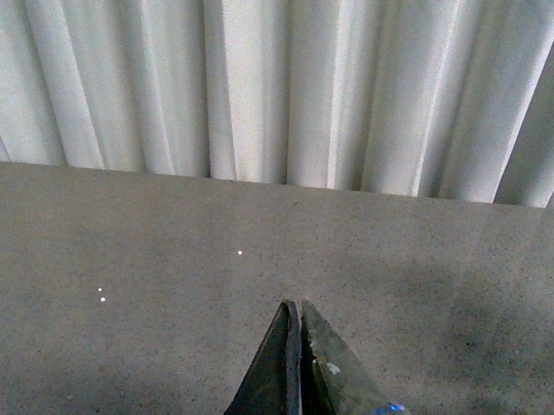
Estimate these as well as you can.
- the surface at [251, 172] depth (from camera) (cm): 71.0
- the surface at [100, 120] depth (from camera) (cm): 68.8
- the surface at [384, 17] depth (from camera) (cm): 57.2
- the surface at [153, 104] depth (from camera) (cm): 64.8
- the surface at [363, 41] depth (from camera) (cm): 59.4
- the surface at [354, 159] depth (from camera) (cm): 69.4
